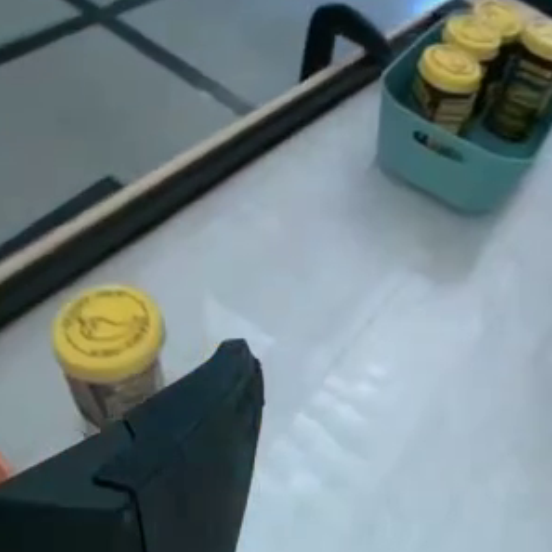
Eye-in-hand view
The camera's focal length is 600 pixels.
- If a line-scan sensor read this frame column by column starting from the right edge, which would it capture first, the small jar at [543, 56] or the yellow lid at [110, 329]? Answer in JSON.
- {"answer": "the small jar"}
- With image rows numbered from the top starting at zero, is the row number of the yellow lid at [110, 329] larger than that of the small jar at [543, 56]? Answer in JSON.
- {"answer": "yes"}
- To pan the camera from the yellow lid at [110, 329] toward the small jar at [543, 56], which way should it turn, left or right? Answer in JSON.
- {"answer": "right"}
- If a grayscale depth render shows close things white and distant things black, which would be whiter, the yellow lid at [110, 329] or the small jar at [543, 56]? Answer in JSON.
- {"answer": "the yellow lid"}
